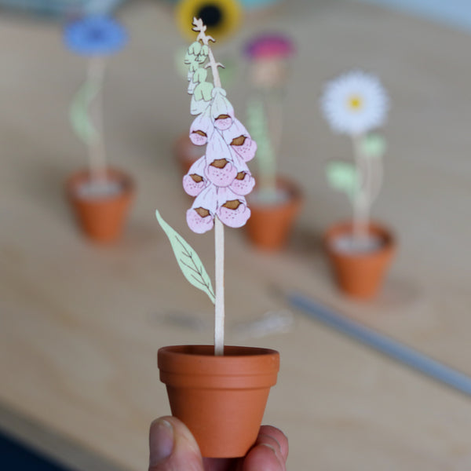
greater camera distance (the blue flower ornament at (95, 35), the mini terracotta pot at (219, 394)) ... The blue flower ornament.
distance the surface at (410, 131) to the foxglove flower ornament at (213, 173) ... 0.455 meters.
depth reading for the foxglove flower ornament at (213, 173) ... 0.450 meters.
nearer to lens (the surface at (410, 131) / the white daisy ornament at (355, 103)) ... The white daisy ornament at (355, 103).
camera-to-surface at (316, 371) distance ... 0.628 meters.
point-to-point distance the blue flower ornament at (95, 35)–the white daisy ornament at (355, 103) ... 0.152 meters.
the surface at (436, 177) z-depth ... 0.813 meters.
